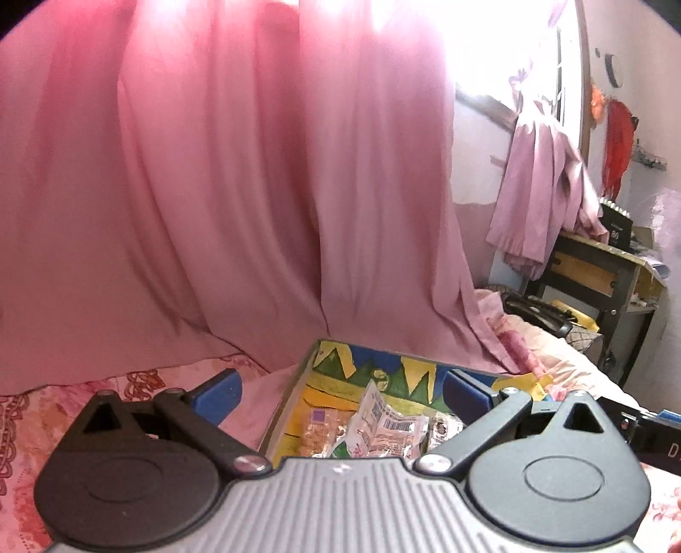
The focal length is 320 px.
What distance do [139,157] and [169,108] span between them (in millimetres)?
75

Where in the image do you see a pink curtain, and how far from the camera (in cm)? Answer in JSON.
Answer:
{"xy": [213, 170], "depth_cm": 38.5}

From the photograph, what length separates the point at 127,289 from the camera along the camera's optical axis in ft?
1.294

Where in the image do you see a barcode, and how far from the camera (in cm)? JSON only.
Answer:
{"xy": [392, 426], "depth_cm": 32.6}

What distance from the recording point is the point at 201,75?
1.015 ft

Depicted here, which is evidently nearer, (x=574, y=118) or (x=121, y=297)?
(x=121, y=297)

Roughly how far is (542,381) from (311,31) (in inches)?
24.81

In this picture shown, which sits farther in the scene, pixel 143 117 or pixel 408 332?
pixel 408 332

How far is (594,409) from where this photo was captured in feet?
0.225

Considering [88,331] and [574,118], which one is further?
[574,118]

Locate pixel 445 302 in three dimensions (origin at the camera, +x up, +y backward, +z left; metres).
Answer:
(-0.013, -0.588, -0.197)

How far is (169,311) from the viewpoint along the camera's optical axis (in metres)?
0.433

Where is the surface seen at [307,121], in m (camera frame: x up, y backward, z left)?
(0.255, -0.412, 0.053)

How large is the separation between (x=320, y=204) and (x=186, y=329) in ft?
0.906

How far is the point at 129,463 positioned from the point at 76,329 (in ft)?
1.329

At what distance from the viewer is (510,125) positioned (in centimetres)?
68.8

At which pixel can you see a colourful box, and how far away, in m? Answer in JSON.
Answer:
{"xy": [328, 362], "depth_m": 0.433}

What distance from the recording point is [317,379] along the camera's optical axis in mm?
407

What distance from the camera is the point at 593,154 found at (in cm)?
91.7

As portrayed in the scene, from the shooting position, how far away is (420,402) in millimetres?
394
